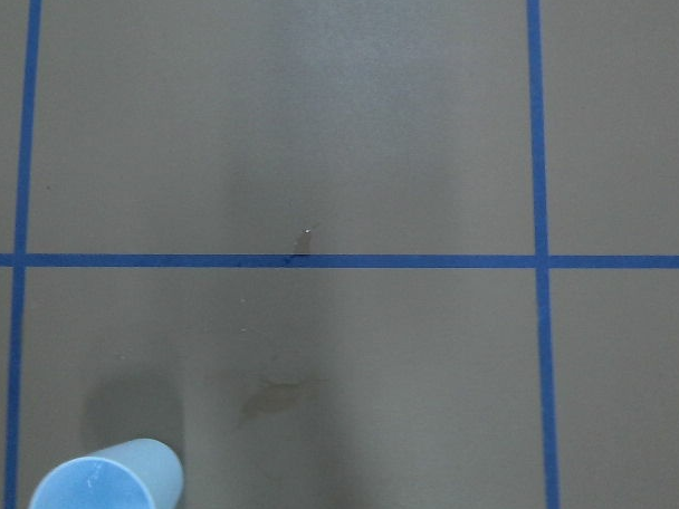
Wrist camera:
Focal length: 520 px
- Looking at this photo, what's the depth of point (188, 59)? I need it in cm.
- ~40.9 cm
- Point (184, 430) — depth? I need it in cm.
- ~38.7 cm
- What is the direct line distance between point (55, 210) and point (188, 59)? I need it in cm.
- ~15.8 cm
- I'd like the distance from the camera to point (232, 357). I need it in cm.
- ~39.0 cm
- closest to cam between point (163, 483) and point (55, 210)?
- Point (163, 483)
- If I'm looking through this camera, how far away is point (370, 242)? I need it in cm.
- ~39.4 cm
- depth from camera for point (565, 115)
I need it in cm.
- ~39.7 cm
